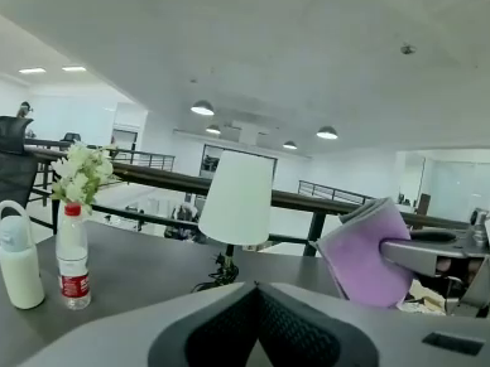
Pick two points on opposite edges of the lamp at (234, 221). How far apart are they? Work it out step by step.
Real size ~ 13.8 cm
Edges: (200, 219), (268, 223)
Apparent size = sqrt((268 - 200)**2 + (223 - 219)**2) = 68 px
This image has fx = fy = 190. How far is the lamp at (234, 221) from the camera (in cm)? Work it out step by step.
Depth = focal length * real size / apparent size = 190 * 13.8 / 68 = 38.6 cm
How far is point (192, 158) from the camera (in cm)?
740.8
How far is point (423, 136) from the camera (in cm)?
342.7
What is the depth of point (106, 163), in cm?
40.4
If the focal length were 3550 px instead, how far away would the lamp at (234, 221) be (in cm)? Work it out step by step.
Depth = focal length * real size / apparent size = 3550 * 13.8 / 68 = 720.4 cm
